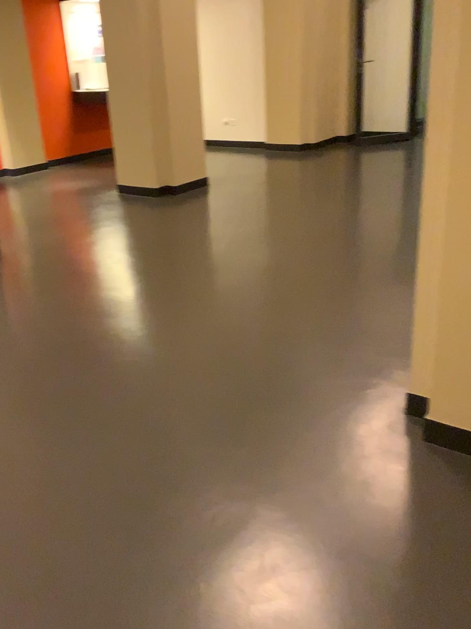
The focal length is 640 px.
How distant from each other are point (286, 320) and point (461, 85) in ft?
5.62

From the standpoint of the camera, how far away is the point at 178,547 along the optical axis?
1908mm

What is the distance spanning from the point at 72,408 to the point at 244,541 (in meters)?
1.07

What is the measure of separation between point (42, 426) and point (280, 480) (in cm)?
100

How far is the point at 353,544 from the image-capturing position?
1.90 meters

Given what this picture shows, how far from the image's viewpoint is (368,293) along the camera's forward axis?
365 cm

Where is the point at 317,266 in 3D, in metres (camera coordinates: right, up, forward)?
(0.52, 0.31, 4.15)

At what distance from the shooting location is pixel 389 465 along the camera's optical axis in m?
2.23

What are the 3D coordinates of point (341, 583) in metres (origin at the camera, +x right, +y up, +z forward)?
(0.29, -0.73, 1.77)

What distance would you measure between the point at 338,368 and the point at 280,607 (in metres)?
1.33

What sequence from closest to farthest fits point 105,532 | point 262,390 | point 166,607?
point 166,607, point 105,532, point 262,390

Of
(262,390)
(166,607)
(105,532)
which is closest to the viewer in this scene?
(166,607)

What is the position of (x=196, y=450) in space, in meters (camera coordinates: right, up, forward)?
(-0.15, -0.50, 2.37)

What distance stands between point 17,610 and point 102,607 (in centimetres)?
23

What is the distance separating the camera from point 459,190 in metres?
1.97

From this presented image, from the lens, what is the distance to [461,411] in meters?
2.23

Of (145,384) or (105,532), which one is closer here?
(105,532)

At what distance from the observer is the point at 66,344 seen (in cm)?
325

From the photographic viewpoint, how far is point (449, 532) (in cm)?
193

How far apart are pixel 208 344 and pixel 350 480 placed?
1.21m

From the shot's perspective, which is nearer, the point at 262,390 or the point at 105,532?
the point at 105,532

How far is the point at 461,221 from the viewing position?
1991 mm
